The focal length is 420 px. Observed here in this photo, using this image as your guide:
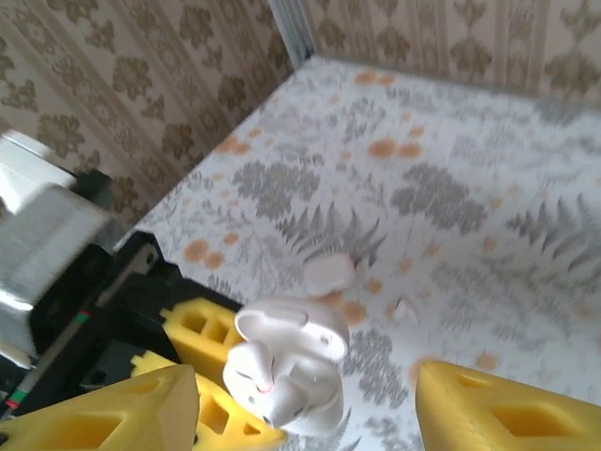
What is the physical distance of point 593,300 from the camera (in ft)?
1.299

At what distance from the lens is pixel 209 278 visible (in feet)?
1.864

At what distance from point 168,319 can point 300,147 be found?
1.683 feet

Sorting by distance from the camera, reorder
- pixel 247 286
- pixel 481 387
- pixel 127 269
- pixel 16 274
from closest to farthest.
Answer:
pixel 481 387
pixel 16 274
pixel 127 269
pixel 247 286

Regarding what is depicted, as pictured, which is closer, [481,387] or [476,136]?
[481,387]

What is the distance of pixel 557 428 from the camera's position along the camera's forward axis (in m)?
0.067

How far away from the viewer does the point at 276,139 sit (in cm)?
70.1

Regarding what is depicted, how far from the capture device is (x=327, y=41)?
0.828 m

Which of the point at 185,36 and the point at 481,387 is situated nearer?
the point at 481,387

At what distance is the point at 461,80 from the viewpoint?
0.662m

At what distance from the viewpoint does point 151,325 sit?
18.7 cm

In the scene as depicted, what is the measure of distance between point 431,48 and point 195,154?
1.498 ft

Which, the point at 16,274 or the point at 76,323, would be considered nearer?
the point at 16,274

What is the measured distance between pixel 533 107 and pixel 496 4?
5.65 inches

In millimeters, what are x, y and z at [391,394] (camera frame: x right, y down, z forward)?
(88, 163, 407)

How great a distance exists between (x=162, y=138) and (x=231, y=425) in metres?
0.662

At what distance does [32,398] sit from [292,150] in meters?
0.555

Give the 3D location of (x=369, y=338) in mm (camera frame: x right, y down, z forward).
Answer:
(73, 119, 447)

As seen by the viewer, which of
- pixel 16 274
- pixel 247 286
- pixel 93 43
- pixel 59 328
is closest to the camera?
pixel 16 274

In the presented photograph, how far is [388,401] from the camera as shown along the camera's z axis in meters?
0.403

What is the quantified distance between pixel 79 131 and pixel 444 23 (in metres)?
0.576

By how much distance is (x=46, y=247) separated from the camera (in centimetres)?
12.5

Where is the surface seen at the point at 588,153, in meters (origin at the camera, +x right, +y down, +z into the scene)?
(0.341, -0.085, 0.491)
